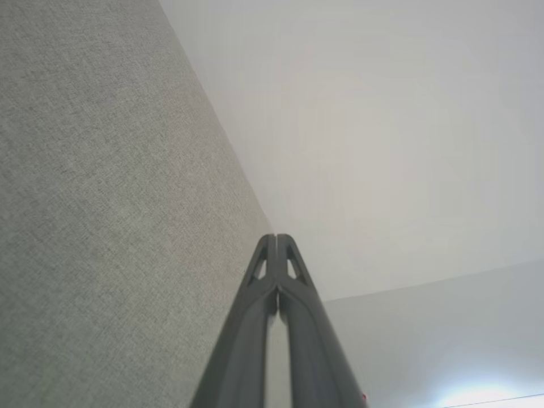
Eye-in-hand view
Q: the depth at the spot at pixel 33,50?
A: 6.3 inches
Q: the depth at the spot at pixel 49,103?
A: 6.4 inches
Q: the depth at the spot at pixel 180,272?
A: 8.8 inches
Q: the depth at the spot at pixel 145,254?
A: 7.8 inches
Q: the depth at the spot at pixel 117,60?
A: 8.8 inches
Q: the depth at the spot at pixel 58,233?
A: 5.9 inches
